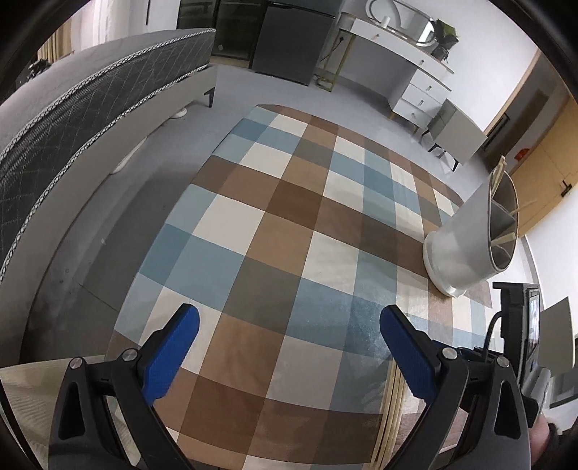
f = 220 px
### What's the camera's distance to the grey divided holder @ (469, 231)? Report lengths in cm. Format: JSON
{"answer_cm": 20.4}

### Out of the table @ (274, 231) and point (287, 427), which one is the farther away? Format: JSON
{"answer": "table @ (274, 231)"}

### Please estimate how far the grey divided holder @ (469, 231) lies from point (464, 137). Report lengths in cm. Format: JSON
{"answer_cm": 168.3}

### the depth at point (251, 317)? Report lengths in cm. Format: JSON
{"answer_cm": 19.7}

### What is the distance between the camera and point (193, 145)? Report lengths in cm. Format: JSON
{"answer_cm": 76.4}

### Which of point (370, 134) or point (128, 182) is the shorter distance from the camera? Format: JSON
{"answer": "point (128, 182)"}

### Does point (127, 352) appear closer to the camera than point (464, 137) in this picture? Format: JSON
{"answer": true}

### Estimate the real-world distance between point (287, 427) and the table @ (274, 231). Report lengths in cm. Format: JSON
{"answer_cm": 20.4}

